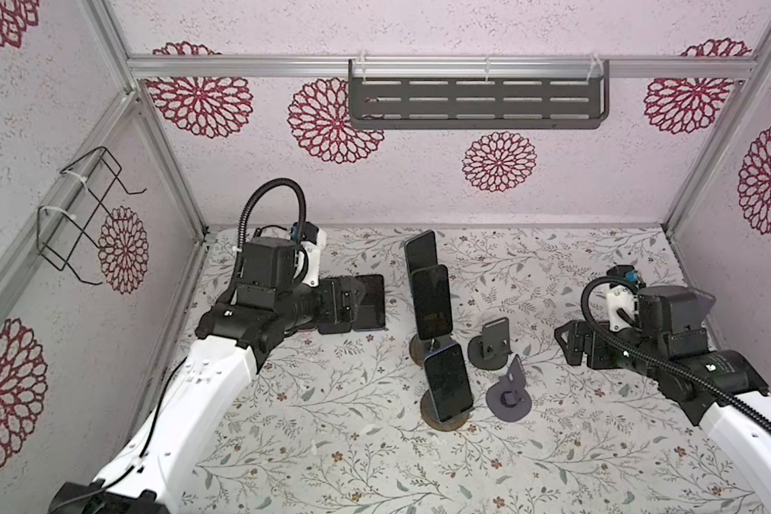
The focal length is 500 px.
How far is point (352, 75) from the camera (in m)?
0.924
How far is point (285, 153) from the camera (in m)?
1.116
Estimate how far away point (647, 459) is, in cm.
88.0
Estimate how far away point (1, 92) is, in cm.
68.1
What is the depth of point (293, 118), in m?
1.053
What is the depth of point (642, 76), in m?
0.998
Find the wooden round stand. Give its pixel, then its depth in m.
(458, 420), 0.914 m
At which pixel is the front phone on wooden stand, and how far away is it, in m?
(446, 374), 0.826 m
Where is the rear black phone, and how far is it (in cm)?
(422, 250), 100.5 cm
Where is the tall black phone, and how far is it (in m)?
(433, 304), 0.950 m
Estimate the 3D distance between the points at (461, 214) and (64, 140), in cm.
82.6
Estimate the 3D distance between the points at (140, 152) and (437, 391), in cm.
77.9
